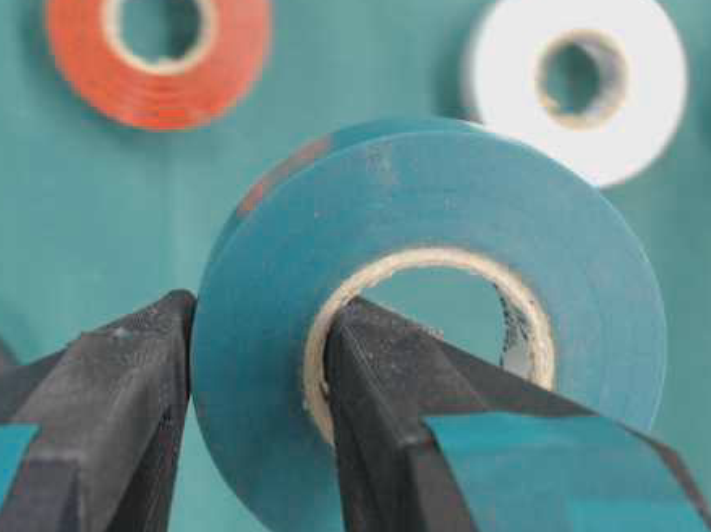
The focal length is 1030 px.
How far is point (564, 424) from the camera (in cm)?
8.9
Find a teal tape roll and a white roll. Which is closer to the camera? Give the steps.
Teal tape roll: at (379, 191), depth ≈ 12.7 cm
White roll: at (591, 8), depth ≈ 36.6 cm
Comparison: 12.7 < 36.6
Closer: teal tape roll
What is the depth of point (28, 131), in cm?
37.1
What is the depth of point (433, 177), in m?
0.126
